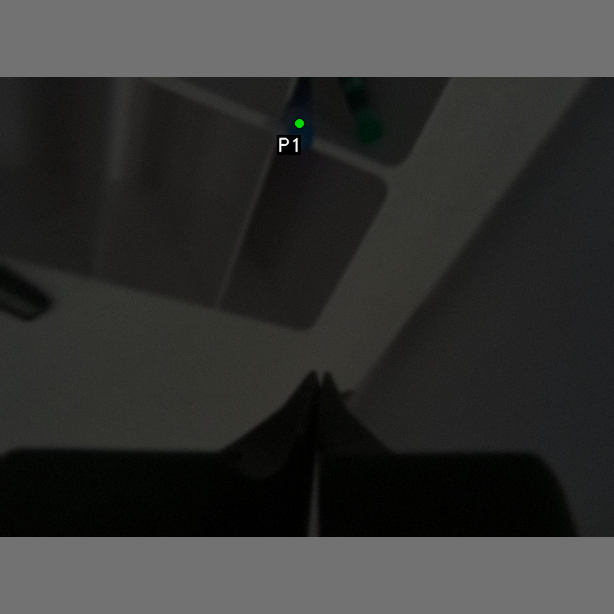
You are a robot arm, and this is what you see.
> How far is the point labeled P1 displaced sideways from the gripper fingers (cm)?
0.8 centimeters left
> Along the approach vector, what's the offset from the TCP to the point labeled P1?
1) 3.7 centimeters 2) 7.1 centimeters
2)
